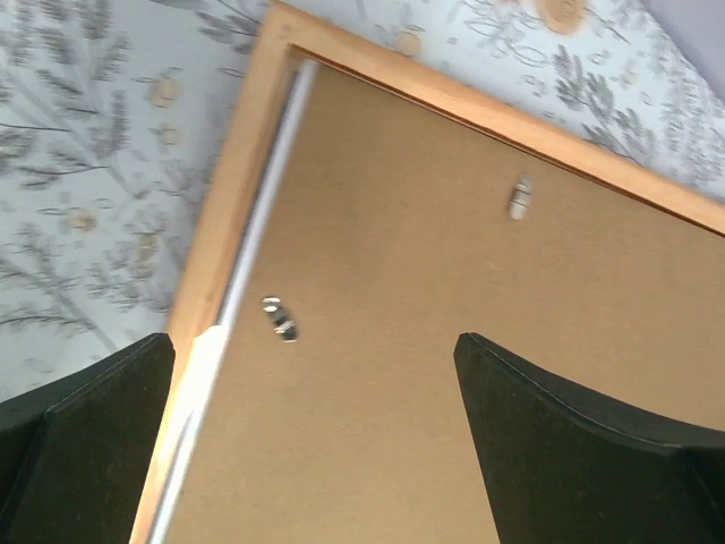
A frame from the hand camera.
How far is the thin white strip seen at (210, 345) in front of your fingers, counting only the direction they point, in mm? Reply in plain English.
Ignoring sideways offset, the thin white strip seen at (210, 345) is ahead of the fingertips along the approach axis by 44mm.
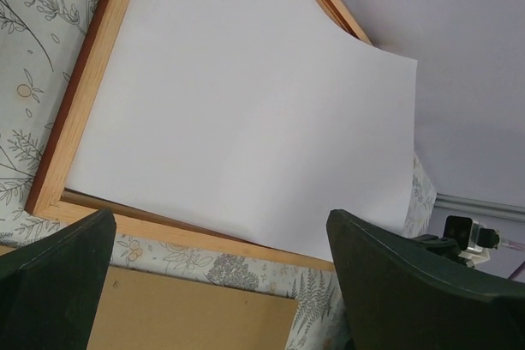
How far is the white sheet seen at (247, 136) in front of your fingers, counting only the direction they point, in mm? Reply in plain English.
Ignoring sideways offset, the white sheet seen at (247, 136) is ahead of the fingertips along the approach axis by 199mm.
